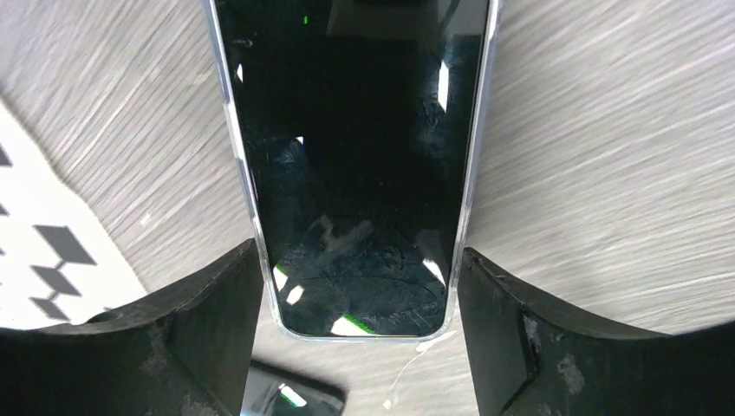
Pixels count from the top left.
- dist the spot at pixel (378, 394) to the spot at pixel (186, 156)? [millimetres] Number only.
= 197
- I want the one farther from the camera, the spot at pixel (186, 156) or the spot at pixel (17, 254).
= spot at pixel (17, 254)
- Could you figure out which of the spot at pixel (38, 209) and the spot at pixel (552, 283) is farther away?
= spot at pixel (38, 209)
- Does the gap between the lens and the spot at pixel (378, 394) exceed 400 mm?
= no
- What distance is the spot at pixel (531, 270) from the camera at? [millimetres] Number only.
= 159
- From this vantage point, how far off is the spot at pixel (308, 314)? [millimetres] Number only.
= 153
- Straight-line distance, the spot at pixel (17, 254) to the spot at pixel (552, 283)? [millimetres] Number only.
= 325
